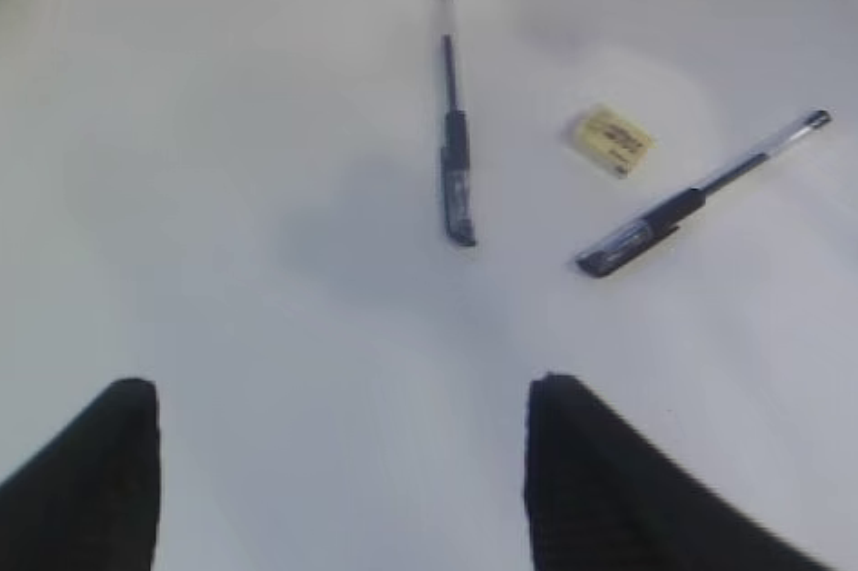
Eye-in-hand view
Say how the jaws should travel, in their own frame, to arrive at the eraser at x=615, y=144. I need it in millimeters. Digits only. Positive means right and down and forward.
130, 51, 300
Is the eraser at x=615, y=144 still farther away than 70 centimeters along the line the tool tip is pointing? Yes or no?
No.
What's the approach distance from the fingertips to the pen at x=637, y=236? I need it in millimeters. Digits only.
270
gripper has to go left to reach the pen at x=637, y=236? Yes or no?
No.
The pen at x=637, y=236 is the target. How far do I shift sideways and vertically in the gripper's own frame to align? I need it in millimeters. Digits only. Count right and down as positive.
134, 85
